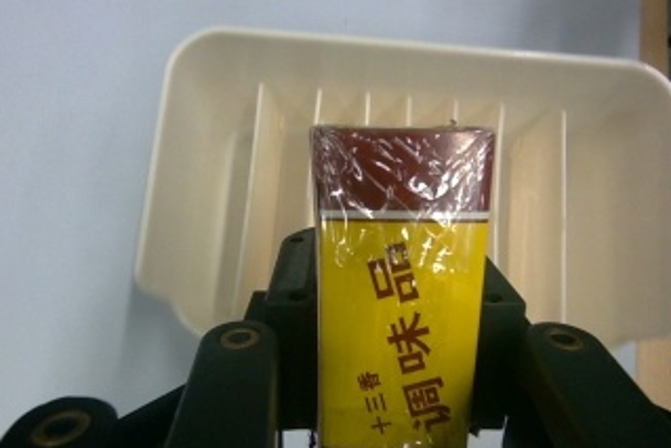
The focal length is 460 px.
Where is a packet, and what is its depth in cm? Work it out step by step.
Position in the image: (402, 177)
Opposite edges: (320, 315), (478, 315)
Span in the image = 478 − 320 = 158 px
Physical span ≈ 2.6 cm
Distance = focal length × physical span ÷ span in the image = 460 × 2.6 ÷ 158 = 7.6 cm
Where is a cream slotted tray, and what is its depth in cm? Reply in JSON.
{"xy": [581, 112], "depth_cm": 24.3}
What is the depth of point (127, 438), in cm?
6.3
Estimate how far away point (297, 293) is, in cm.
8.7
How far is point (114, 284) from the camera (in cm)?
28.6
